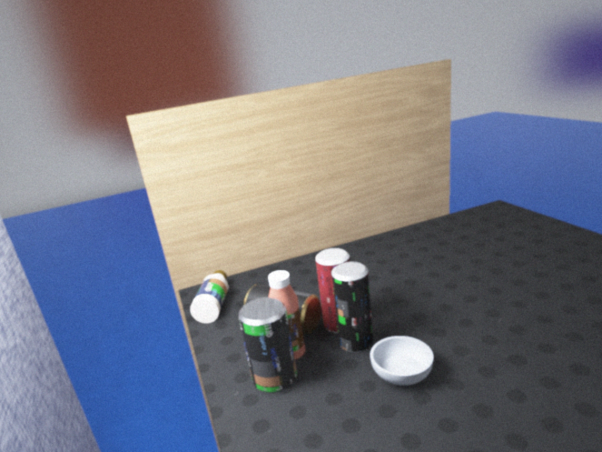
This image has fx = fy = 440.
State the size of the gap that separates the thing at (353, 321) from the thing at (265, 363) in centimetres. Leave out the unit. 8.3
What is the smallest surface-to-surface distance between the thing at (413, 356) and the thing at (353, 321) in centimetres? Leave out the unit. 2.6
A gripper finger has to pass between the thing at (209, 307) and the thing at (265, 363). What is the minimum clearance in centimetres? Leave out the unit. 16.5
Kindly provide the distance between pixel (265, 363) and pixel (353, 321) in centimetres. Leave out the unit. 14.6
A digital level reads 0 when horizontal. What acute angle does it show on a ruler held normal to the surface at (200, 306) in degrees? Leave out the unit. 0
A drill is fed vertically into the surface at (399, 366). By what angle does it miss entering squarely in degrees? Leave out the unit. 0
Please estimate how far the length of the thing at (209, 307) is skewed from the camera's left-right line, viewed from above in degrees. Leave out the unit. 87
